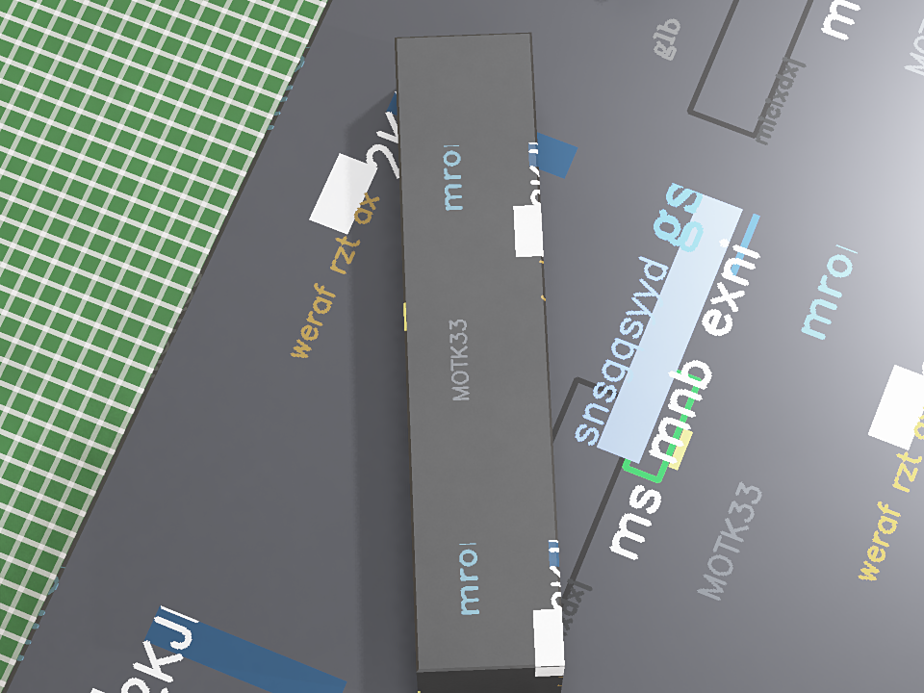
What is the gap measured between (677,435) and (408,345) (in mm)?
99

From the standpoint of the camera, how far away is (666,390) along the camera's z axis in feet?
3.18

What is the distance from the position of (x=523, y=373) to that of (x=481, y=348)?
0.02 m

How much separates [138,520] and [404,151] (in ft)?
0.49

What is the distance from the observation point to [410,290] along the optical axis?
36.88 inches

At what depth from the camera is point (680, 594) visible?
945mm

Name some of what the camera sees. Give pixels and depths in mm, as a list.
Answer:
- box (477,368): 928 mm

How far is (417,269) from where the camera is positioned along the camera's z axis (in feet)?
3.08

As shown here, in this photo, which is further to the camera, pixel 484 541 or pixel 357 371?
pixel 357 371

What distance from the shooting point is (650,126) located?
1000 mm

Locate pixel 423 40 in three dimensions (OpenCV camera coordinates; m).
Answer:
(-0.013, -0.102, 0.966)

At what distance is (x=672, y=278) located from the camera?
0.98m

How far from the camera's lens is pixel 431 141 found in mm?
954

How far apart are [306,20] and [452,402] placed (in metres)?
0.97

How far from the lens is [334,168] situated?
99.5cm

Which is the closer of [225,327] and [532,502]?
[532,502]

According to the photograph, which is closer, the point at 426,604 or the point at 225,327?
the point at 426,604

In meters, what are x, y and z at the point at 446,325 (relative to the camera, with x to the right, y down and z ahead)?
(-0.005, -0.007, 0.933)
